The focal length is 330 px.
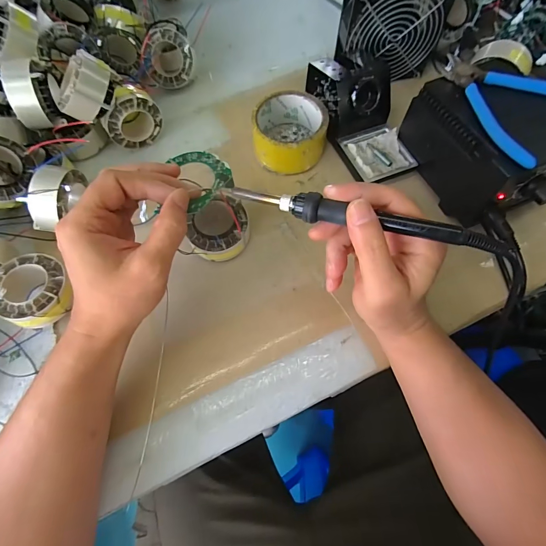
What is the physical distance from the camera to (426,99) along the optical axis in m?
0.342

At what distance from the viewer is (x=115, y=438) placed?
29.3 centimetres

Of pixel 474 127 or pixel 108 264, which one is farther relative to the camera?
pixel 474 127

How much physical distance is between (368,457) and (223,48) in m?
0.632

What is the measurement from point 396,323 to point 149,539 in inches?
14.93

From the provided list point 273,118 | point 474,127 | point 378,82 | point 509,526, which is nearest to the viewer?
point 509,526

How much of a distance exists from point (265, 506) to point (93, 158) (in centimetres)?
47.4

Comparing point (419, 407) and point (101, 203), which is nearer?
point (101, 203)

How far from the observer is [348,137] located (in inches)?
15.77

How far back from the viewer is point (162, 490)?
1.300ft

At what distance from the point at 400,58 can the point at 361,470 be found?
54.6 cm

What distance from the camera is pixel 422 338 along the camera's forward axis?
0.266 meters

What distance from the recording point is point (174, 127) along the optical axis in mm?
438

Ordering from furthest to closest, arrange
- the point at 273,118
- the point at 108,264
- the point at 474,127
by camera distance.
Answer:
1. the point at 273,118
2. the point at 474,127
3. the point at 108,264

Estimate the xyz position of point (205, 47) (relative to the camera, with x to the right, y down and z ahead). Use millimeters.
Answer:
(-103, -347, 514)

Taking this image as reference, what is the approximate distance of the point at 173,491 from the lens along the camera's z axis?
39.1cm

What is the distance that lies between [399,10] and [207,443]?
1.637 ft

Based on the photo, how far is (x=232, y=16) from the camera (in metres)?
0.550

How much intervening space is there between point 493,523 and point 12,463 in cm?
36.6

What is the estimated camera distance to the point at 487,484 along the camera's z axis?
0.888 ft

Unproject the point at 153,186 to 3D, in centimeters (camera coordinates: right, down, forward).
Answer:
(-8.8, -6.4, 24.5)

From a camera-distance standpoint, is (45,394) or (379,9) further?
(379,9)

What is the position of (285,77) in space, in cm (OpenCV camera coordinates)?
(1.8, -27.3, 46.9)
